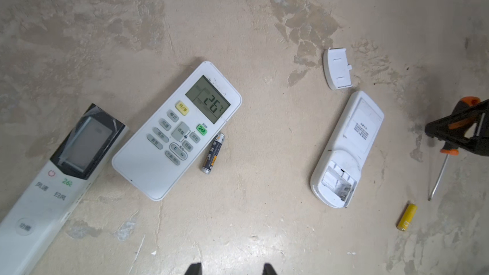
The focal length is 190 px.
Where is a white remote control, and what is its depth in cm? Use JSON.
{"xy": [351, 140], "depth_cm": 24.7}
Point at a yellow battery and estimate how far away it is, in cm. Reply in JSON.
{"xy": [407, 217], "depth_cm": 28.8}
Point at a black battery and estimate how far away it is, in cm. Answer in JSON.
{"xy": [213, 153], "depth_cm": 20.0}
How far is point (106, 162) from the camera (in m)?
0.177
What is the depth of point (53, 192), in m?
0.144
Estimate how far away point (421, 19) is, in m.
0.317
